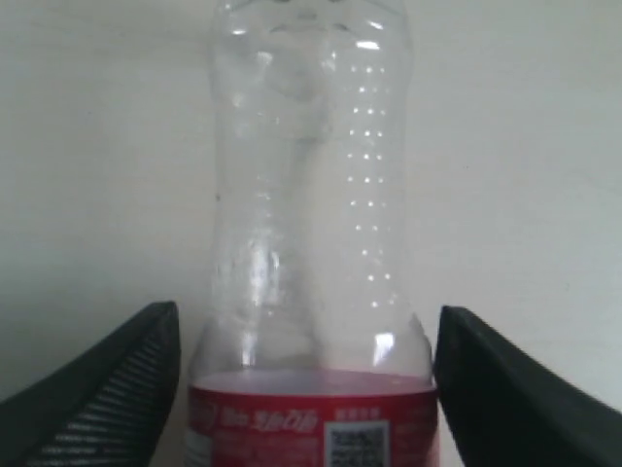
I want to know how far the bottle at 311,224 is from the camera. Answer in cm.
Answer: Roughly 16.8 cm from the viewpoint.
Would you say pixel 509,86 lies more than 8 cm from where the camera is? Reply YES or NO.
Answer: YES
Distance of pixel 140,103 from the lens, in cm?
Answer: It's about 17.4 cm away.
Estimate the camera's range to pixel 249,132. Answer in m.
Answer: Maybe 0.177 m.
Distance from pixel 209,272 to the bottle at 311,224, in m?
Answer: Roughly 0.039 m in a straight line.
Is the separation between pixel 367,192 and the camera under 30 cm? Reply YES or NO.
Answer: YES
